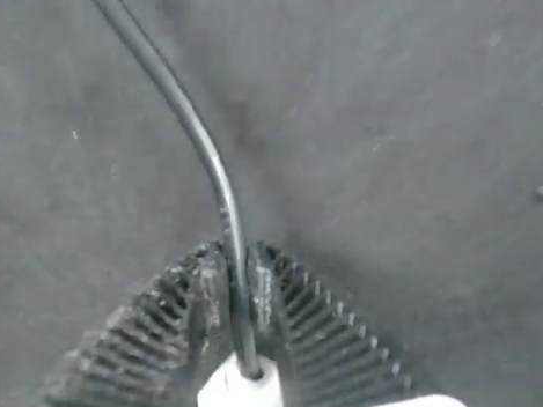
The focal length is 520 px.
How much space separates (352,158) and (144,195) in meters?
0.061

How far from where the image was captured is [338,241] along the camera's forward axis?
0.519 ft

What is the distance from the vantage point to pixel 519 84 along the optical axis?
156 mm

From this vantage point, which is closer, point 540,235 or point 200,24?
point 200,24

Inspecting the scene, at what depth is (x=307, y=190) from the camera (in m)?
0.155

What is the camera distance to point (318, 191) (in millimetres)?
155

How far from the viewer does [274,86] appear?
0.149m

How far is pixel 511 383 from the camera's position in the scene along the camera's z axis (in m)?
0.171

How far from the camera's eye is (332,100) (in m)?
0.151

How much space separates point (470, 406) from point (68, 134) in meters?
0.149

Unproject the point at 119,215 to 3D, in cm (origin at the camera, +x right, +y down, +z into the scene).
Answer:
(-4.3, 0.3, 15.0)

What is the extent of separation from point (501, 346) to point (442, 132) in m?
0.072

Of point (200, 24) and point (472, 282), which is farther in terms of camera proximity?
point (472, 282)

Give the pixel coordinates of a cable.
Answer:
[164, 80]

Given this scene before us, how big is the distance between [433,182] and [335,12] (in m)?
0.058

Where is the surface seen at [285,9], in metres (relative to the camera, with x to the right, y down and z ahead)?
(0.004, -0.054, 0.146)

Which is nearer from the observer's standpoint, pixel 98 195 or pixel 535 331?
pixel 98 195

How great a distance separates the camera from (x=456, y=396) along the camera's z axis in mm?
170
